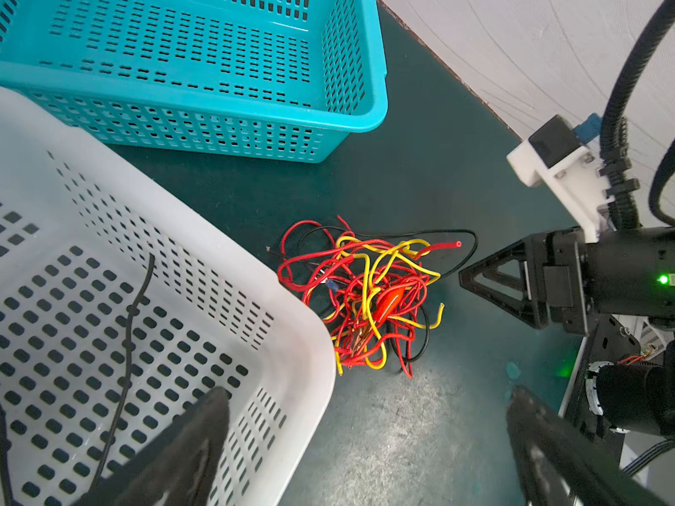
[request] Should a planner that only sees the right half of the picture be able to grasp the white basket at column 69, row 216?
[reply] no
[request] After flipping this image so left swaps with right, is the white basket at column 69, row 216 on the right or left?
[reply] right
